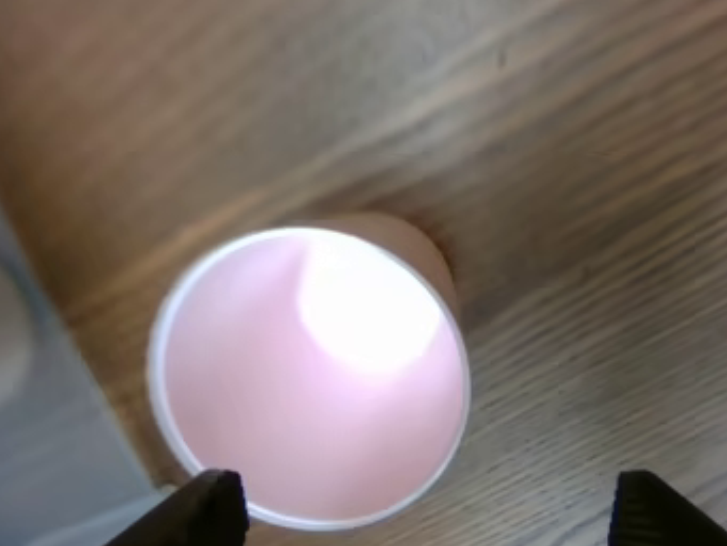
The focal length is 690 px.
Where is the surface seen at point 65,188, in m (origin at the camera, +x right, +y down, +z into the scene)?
(-0.108, -0.031, 0.260)

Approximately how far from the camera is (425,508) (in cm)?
26.3

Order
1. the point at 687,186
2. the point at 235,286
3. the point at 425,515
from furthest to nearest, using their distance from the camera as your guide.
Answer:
1. the point at 425,515
2. the point at 687,186
3. the point at 235,286

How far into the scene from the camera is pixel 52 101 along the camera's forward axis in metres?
0.253

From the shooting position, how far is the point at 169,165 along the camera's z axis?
0.250 meters

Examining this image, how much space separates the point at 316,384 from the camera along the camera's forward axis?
0.728 ft

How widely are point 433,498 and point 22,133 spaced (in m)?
0.202

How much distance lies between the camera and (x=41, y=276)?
27.1 cm

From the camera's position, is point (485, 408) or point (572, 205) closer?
point (572, 205)

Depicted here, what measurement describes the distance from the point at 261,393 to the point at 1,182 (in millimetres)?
143

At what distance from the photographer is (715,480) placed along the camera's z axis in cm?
23.7

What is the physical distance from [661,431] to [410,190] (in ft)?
0.401

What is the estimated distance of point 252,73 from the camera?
23.6 cm

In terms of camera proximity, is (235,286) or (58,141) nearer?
(235,286)

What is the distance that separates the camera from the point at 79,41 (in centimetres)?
24.5

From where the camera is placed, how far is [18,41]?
25.0 centimetres

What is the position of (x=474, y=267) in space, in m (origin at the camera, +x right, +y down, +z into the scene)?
(0.039, -0.002, 0.236)

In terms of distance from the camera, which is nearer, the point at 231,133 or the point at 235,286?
the point at 235,286

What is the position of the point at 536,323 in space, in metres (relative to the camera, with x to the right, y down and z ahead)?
(0.060, 0.017, 0.237)

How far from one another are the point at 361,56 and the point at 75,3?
101mm

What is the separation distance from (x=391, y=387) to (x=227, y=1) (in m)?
0.140

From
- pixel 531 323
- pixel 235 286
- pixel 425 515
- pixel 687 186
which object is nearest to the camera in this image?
pixel 235 286

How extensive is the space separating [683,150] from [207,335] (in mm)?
156
